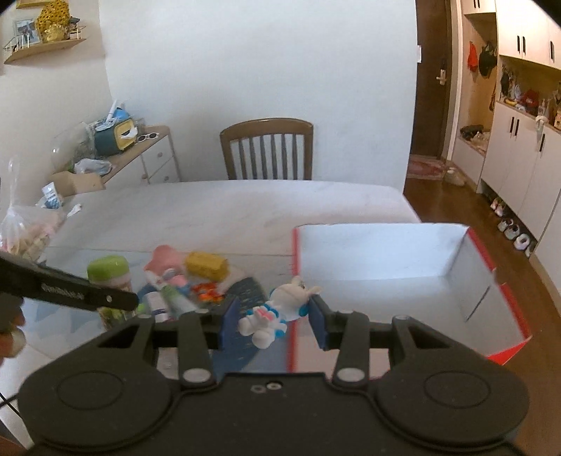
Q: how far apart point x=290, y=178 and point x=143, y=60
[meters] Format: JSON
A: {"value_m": 1.072}
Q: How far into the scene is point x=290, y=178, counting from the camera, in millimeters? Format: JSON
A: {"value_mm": 1404}
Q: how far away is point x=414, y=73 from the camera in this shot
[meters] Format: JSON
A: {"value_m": 0.951}
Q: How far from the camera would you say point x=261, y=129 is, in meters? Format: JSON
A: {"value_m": 1.206}
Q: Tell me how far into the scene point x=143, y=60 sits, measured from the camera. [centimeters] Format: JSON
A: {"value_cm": 101.3}
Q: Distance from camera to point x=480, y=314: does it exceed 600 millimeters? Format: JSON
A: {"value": false}
